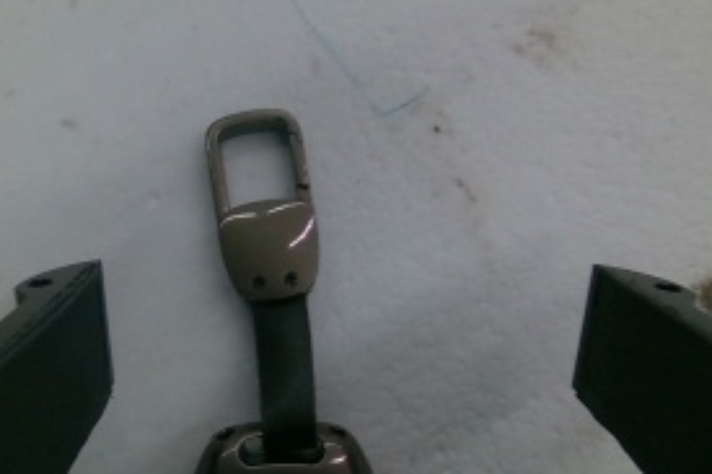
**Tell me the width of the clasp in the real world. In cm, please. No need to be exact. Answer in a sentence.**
Measured across, the clasp comes to 2 centimetres.

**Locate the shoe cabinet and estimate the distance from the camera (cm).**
I can't see the shoe cabinet here.

